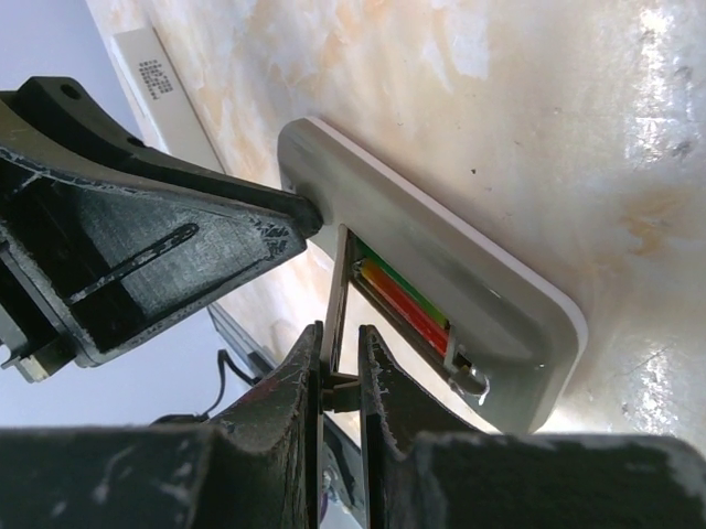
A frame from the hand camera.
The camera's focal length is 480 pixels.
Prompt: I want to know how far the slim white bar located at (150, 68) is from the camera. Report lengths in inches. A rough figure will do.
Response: 13 in.

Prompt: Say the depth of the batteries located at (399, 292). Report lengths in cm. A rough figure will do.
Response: 15 cm.

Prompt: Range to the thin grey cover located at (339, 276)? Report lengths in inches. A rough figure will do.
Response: 6 in.

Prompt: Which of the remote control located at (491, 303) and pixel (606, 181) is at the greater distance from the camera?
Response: The remote control located at (491, 303).

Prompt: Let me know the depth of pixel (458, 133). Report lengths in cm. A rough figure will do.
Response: 12 cm.

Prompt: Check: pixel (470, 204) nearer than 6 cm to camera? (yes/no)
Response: No.

